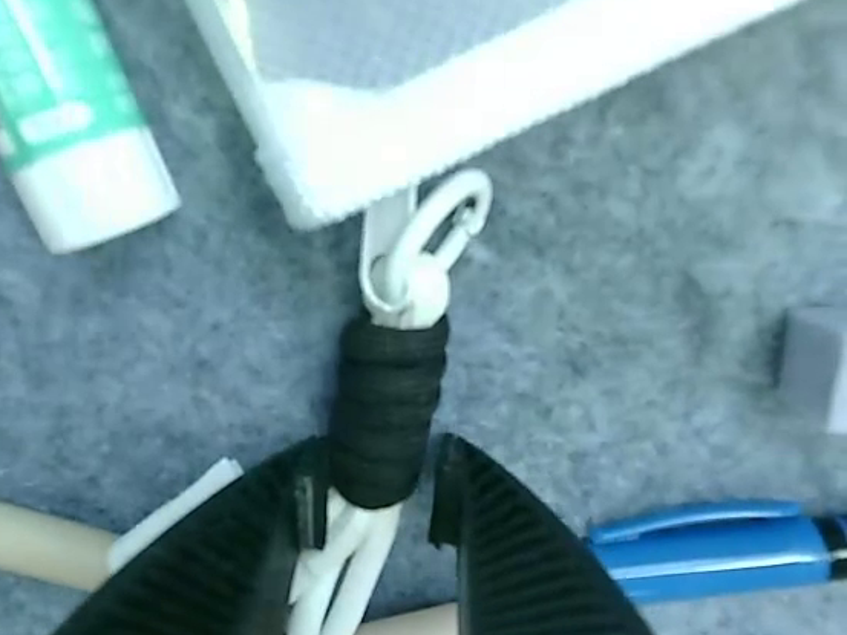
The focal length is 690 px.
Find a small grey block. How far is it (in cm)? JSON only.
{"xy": [817, 367], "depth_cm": 10.5}
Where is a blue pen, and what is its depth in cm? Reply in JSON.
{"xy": [709, 550], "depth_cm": 11.8}
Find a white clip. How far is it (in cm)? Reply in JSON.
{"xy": [421, 248], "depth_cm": 11.0}
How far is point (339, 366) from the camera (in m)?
0.12
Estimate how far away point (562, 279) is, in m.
0.11
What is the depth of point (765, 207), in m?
0.10
